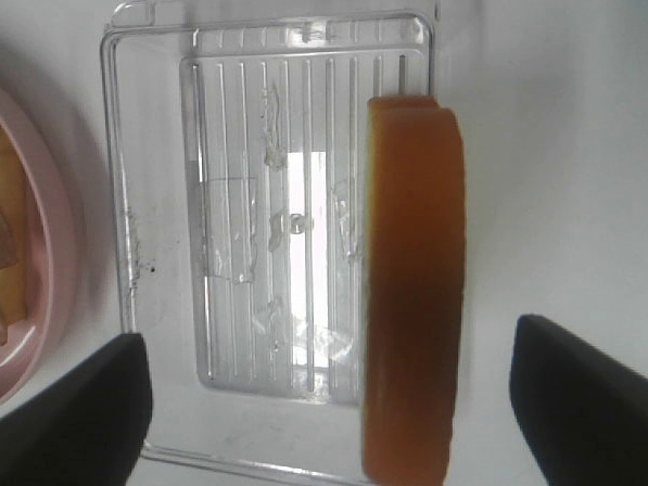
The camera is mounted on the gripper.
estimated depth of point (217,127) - 0.26 m.
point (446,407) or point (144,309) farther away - Point (144,309).
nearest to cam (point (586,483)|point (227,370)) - Point (586,483).
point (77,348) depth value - 0.32 m.
